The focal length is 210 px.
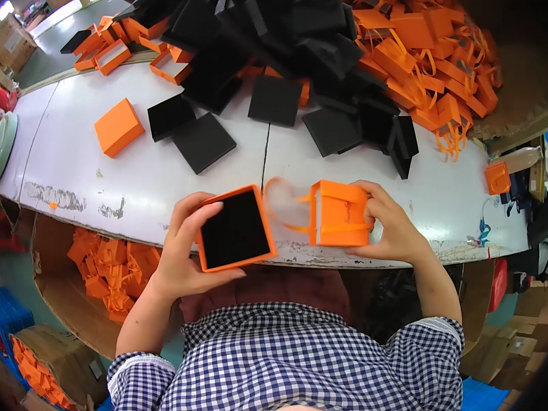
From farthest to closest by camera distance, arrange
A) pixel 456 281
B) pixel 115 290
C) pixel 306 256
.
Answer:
1. pixel 456 281
2. pixel 115 290
3. pixel 306 256

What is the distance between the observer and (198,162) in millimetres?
323

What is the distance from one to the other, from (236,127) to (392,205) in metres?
0.290

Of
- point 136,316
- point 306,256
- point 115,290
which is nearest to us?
point 136,316

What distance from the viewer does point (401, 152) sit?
1.131ft

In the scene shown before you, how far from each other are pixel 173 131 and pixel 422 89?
543mm

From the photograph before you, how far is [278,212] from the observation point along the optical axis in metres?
0.334

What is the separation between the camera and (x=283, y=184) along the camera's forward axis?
0.341 meters

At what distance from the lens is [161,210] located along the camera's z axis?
31.5 centimetres

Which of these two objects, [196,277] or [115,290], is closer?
[196,277]

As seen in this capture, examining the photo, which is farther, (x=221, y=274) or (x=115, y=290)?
(x=115, y=290)

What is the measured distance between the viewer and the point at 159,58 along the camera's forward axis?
32.2 cm

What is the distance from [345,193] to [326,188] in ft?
0.105

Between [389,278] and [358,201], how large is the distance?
0.438 m

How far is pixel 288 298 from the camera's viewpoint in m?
0.369

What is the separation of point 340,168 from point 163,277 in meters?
0.338

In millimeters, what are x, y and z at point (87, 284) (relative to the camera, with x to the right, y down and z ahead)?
(-807, 359, 601)

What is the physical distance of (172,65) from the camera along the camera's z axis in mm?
350

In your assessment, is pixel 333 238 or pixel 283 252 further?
pixel 283 252

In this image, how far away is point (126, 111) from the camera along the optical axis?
29.1cm

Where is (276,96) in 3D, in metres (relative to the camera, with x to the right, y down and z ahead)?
(0.007, -0.190, 0.335)

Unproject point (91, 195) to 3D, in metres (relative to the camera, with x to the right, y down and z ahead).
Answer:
(-0.351, -0.017, 0.294)

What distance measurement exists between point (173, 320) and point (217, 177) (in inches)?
20.60
